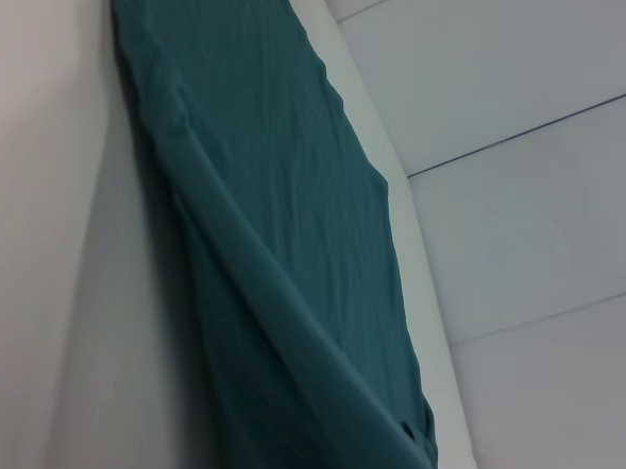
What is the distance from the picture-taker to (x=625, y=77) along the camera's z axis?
113.9cm

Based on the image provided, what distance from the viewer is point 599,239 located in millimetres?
1051

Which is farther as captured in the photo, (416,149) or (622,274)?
(416,149)

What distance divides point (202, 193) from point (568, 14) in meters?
0.931

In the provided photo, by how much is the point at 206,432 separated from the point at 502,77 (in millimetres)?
998

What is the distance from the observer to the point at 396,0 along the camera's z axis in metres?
1.006

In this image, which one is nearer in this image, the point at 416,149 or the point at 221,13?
the point at 221,13

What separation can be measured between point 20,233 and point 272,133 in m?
0.300

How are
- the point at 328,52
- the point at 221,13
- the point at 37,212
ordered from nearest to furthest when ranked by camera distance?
the point at 37,212 → the point at 221,13 → the point at 328,52

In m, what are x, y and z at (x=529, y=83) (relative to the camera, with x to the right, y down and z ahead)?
(0.375, -0.262, 1.137)

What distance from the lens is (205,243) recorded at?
296 millimetres

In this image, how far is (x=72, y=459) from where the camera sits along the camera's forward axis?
7.63 inches

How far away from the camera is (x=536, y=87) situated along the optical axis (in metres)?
1.145

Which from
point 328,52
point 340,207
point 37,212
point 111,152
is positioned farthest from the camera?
point 328,52

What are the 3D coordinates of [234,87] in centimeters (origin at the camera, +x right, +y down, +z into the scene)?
(-5.3, -9.9, 43.8)

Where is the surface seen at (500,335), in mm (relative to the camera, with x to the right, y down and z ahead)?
(300, 163, 1047)

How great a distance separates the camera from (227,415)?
0.278 m

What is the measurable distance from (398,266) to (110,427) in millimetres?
602

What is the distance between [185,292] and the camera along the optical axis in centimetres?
28.7

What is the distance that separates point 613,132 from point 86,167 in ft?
3.545

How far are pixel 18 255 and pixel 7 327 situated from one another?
24mm

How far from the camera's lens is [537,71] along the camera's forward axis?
3.676 ft
